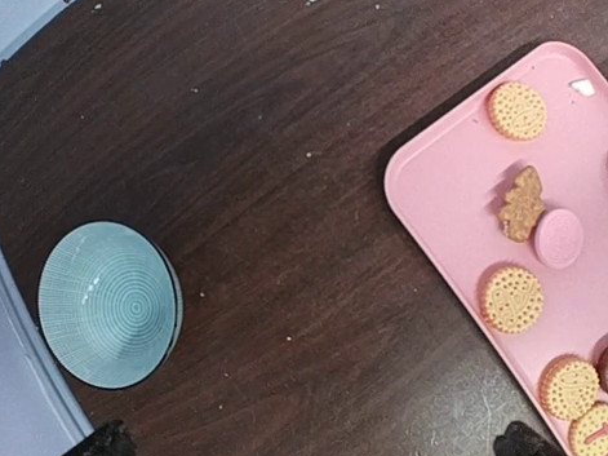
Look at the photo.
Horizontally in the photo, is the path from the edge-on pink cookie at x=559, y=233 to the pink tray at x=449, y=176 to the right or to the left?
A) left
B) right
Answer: A
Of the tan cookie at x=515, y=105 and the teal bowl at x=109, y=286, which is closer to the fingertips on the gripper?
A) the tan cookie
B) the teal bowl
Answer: B
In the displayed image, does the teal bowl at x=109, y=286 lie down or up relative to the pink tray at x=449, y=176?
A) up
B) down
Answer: B
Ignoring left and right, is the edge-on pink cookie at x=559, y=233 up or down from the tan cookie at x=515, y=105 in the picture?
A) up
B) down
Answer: B
